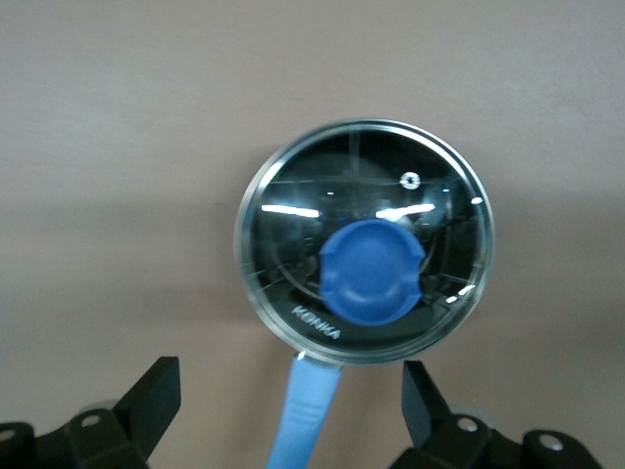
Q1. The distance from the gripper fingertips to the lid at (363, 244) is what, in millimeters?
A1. About 84 millimeters

